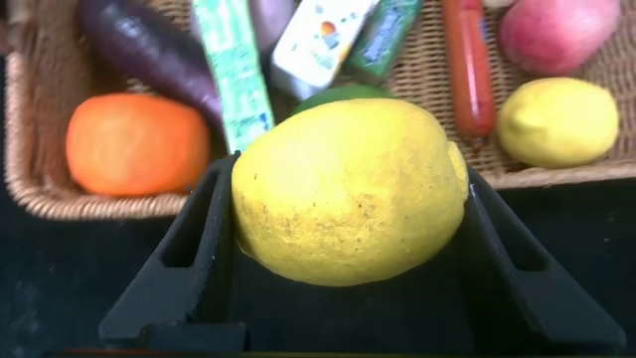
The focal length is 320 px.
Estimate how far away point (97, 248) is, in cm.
22.3
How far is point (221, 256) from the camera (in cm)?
8.8
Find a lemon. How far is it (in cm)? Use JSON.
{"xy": [350, 179], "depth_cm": 8.1}
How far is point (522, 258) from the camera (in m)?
0.084
